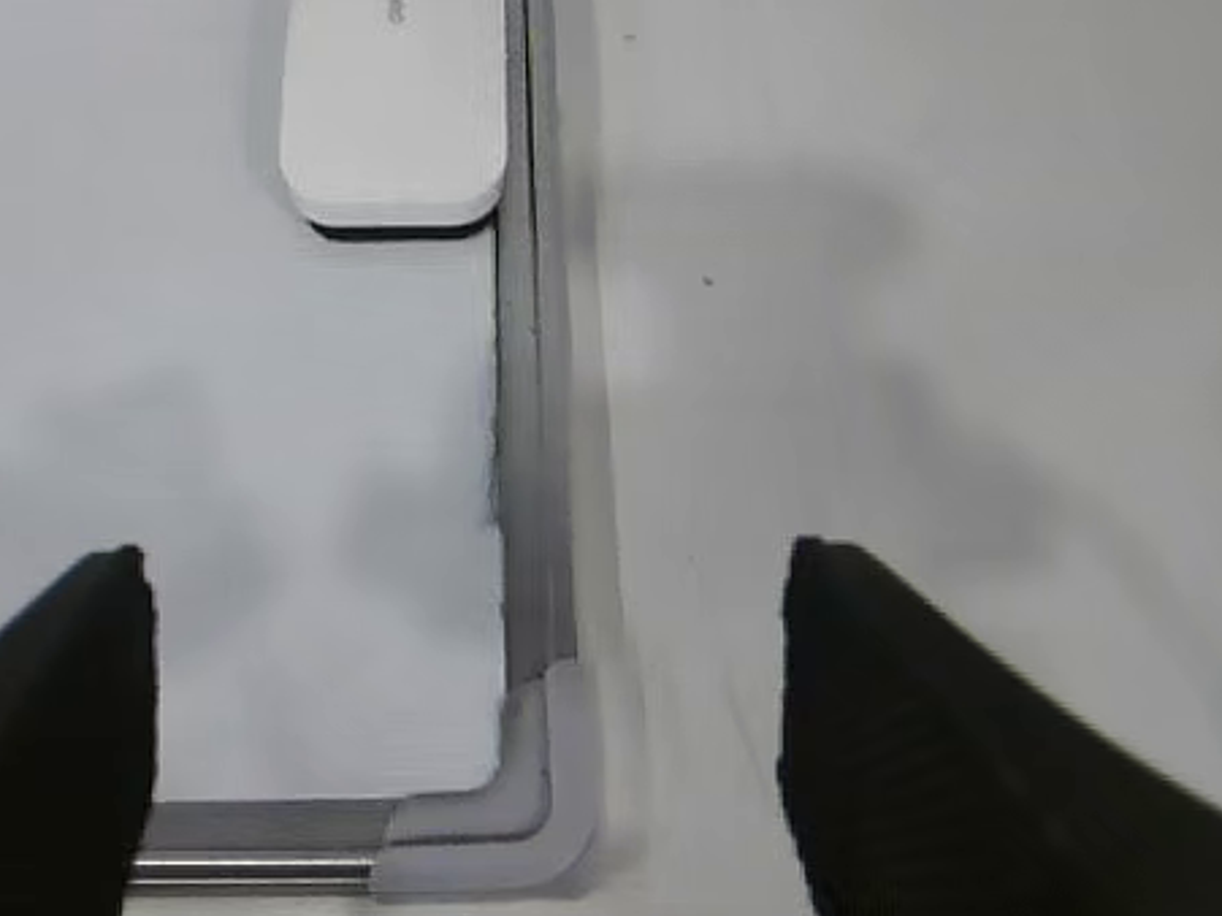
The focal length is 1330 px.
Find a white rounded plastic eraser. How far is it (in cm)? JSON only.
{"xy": [394, 79], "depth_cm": 36.0}
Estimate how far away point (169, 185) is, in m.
0.380
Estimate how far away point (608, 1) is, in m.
0.433
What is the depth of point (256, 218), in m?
0.374
